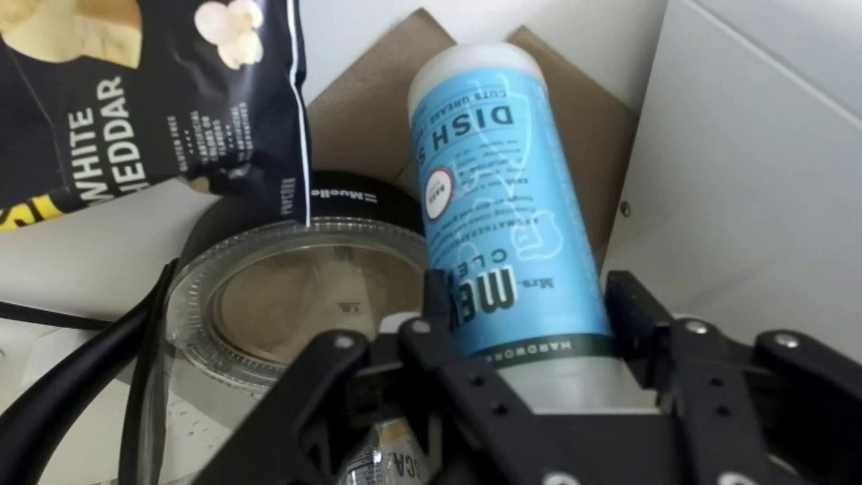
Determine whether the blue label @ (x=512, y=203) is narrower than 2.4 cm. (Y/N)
N
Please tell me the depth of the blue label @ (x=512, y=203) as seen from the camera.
15.8 cm
